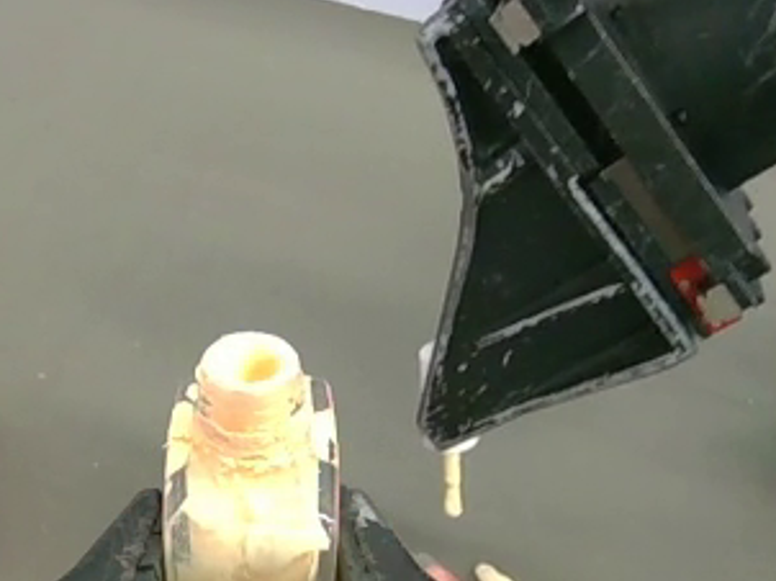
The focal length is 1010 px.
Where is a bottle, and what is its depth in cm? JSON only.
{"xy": [253, 494], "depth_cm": 11.4}
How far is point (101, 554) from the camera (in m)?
0.116
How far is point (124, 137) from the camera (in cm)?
53.1
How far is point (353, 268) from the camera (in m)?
0.474
